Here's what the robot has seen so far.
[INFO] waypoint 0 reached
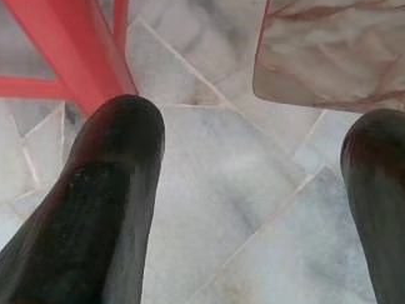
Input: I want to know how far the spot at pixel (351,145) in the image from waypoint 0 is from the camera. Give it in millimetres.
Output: 174 millimetres
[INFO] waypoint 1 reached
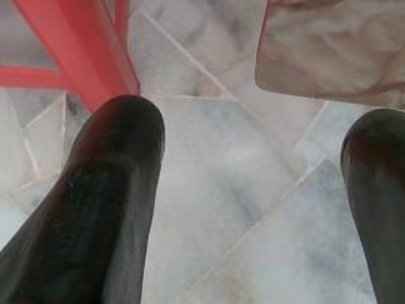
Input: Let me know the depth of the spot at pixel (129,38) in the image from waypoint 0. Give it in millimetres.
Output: 772 millimetres
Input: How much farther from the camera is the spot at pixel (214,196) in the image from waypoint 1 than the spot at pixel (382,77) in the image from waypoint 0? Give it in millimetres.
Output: 293 millimetres
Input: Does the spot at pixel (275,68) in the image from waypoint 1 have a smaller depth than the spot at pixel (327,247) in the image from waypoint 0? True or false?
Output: true
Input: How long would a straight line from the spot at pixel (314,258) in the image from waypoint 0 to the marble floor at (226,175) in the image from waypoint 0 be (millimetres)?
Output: 160 millimetres
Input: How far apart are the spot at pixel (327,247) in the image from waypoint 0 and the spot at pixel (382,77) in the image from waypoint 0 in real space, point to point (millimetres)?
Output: 335 millimetres
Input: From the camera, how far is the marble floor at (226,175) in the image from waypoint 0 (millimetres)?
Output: 710 millimetres
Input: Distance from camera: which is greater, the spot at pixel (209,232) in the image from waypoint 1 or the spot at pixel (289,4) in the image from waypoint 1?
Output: the spot at pixel (209,232) in the image from waypoint 1
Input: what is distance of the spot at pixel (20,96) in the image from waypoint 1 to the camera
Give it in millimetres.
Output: 740 millimetres
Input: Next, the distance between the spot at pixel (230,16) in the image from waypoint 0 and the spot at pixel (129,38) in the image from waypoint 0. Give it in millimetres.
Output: 160 millimetres
